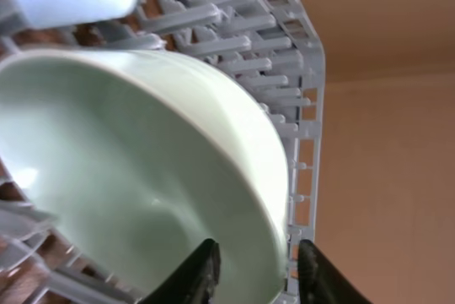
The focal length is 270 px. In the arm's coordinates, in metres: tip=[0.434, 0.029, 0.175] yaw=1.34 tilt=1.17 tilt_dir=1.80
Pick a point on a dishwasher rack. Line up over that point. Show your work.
Dishwasher rack: pixel (258, 50)
Going straight down, the gripper lands at: (4, 204)
Offset right in the image: about 0.287 m
Offset up in the image: about 0.183 m
Image right, in the arm's axes = (cos(yaw), sin(yaw)) = (cos(1.34), sin(1.34)) = (0.229, 0.973)
Image up, in the arm's axes = (-sin(yaw), cos(yaw)) = (-0.973, 0.229)
Move = offset right * image right + offset up * image up = 0.287 * (0.229, 0.973) + 0.183 * (-0.973, 0.229) = (-0.112, 0.321) m
New position = tip + move = (0.434, 0.029) + (-0.112, 0.321) = (0.322, 0.350) m
Length of the move = sqrt((-0.112)^2 + 0.321^2) = 0.340 m
Lined up before the move (within 0.02 m)? 0.340 >= 0.02, so no
